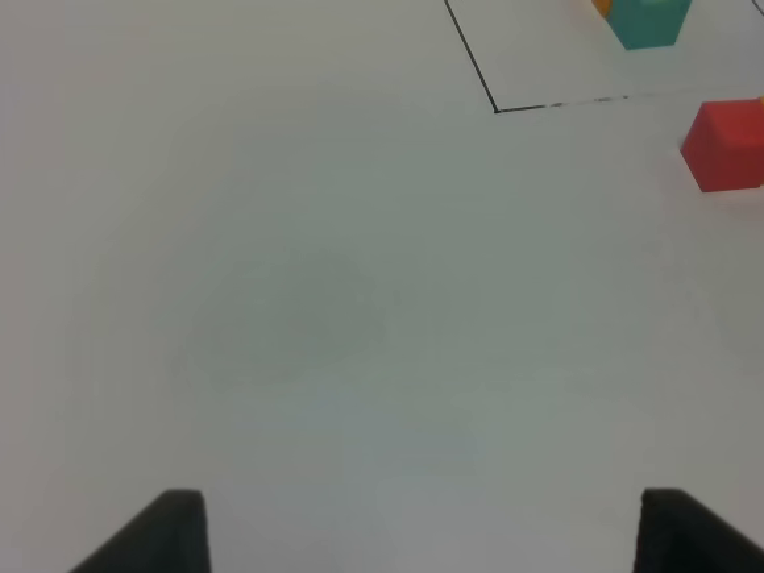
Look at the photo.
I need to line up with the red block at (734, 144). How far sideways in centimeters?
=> The lateral shift required before the jaws line up with the red block at (734, 144) is 18.8 centimeters to the right.
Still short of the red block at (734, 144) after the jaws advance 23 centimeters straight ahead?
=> yes
